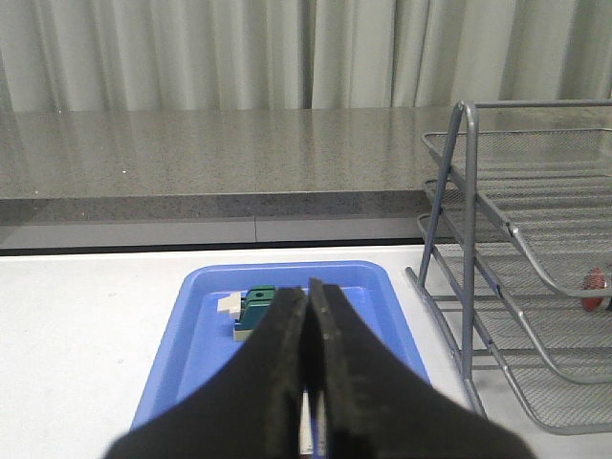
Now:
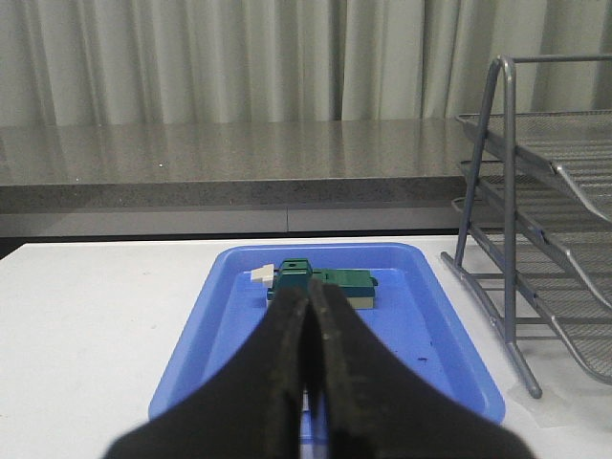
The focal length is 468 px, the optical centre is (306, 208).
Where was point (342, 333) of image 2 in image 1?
on the gripper
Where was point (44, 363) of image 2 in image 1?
[10, 407]
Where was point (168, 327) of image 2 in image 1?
[135, 361]
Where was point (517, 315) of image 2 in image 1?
[473, 348]
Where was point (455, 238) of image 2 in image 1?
[420, 250]
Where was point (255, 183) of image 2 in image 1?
[222, 196]
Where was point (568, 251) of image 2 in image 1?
[521, 313]
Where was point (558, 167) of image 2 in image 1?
[514, 230]
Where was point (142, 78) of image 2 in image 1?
[102, 62]
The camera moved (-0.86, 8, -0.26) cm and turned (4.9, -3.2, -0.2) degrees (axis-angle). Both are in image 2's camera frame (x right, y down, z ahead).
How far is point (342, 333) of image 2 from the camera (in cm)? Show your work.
Same point in image 1: it moves with the camera, so can't triangulate
Depth by eye ≈ 9.1 cm
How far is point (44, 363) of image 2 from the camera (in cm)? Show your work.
Same point in image 1: (10, 407)
Lens distortion: small
With the camera's turn undone = (10, 407) rotated by (-4.9, 3.2, 0.2) degrees = (34, 447)
Parallax in y = 447 − 363 = 84 px
Pixels from centre = 447 − 208 = 239 px
Depth = (focal length × move down − pixels from centre × move ahead) ÷ parallax = (468 × 8 − 239 × (-0.26)) ÷ 84 = (3744 − (-62.14)) ÷ 84 = 3806.14 ÷ 84 = 45.3 cm
